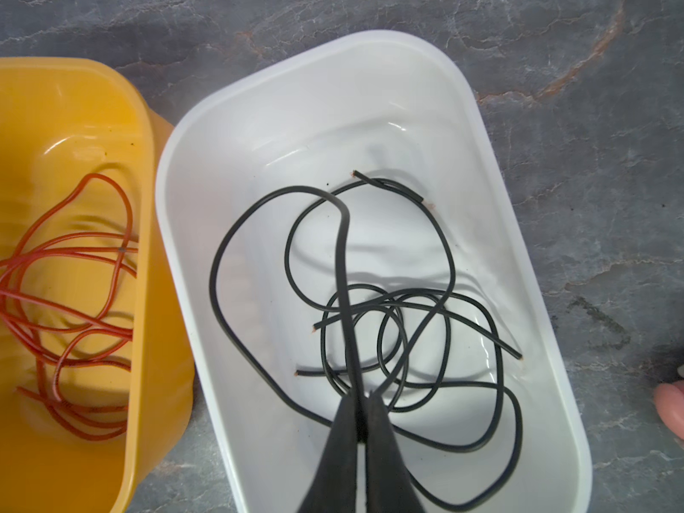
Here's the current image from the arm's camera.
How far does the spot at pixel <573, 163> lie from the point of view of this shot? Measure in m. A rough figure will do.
About 0.18 m

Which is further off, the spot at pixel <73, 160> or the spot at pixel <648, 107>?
The spot at pixel <73, 160>

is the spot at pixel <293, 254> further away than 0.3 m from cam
No

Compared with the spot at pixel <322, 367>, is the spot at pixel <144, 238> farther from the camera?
No

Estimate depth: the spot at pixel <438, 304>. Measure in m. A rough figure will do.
About 0.18 m

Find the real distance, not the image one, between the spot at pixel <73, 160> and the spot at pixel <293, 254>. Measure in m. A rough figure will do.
About 0.19 m

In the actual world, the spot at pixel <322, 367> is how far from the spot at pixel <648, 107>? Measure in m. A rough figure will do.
About 0.26 m

